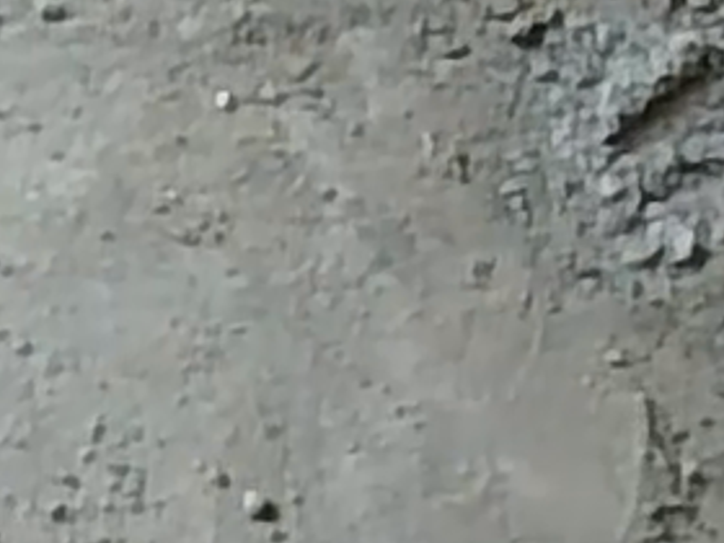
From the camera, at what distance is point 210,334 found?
4.374ft

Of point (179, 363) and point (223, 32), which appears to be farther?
point (223, 32)

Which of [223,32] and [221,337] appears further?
[223,32]

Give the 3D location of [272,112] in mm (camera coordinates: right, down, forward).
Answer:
(-73, -131, 1461)

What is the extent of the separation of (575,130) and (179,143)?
1.057 feet

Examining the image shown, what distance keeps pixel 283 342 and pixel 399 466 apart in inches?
5.14

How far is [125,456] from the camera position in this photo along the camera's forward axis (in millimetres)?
1276

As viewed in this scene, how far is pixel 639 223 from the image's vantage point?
140.2 centimetres

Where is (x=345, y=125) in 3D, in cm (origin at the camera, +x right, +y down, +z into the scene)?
(-1.4, -11.9, 145.4)

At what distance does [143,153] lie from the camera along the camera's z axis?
1.432m

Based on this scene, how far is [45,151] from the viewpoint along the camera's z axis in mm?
1442

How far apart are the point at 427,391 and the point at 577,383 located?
0.366 feet

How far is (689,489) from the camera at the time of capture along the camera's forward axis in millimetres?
1270

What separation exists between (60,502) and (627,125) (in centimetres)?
54.9

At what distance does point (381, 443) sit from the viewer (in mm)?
1289

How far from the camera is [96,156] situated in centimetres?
143.9

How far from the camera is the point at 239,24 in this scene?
150.9 centimetres

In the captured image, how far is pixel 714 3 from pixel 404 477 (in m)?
0.533

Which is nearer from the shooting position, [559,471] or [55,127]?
[559,471]

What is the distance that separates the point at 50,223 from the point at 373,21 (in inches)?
12.74

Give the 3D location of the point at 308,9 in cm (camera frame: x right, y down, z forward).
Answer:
(-4.5, -22.3, 151.1)
